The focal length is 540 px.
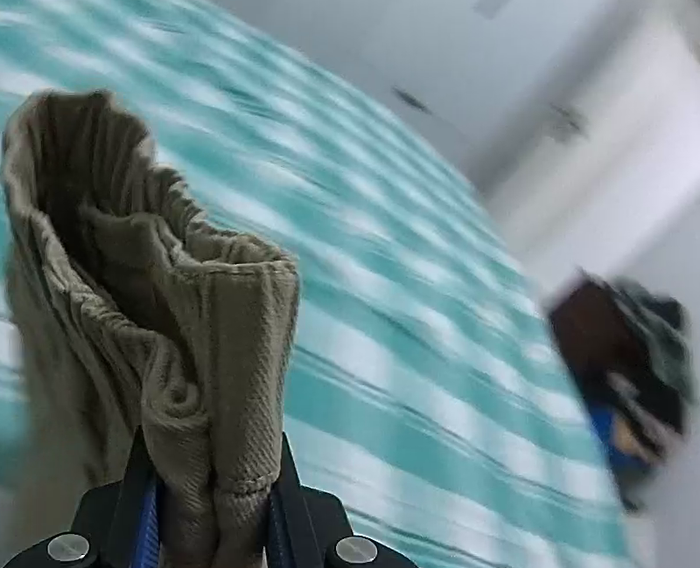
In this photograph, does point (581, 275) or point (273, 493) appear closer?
point (273, 493)

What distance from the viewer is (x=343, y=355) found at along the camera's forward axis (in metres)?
0.63

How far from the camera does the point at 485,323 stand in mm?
1025

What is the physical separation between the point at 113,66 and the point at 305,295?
0.50 metres

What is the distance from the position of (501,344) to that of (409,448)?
482mm

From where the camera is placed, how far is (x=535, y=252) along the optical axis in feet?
11.19

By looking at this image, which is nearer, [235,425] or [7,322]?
[235,425]

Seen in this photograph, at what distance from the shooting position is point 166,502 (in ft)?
0.26

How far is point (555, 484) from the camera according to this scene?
2.615ft

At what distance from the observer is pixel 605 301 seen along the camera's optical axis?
202.4cm

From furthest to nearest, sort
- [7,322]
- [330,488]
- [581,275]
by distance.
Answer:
[581,275] → [330,488] → [7,322]

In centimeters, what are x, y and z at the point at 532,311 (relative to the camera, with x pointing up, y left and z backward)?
(-6.3, -45.9, -129.0)

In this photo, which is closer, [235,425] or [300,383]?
[235,425]

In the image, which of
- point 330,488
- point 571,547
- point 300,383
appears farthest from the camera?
point 571,547

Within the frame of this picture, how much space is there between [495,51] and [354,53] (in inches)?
25.88

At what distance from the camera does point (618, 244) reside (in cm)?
286.1

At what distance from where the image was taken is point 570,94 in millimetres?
2442

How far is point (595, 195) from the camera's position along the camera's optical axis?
318.6 centimetres

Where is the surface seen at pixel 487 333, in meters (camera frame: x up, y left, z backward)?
(-0.089, -0.264, -0.997)

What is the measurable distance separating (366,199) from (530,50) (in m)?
1.75

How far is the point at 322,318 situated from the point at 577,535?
552mm

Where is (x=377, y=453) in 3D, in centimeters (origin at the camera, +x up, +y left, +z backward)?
(-17.8, -3.5, -55.5)

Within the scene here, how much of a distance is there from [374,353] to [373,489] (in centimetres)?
20.3
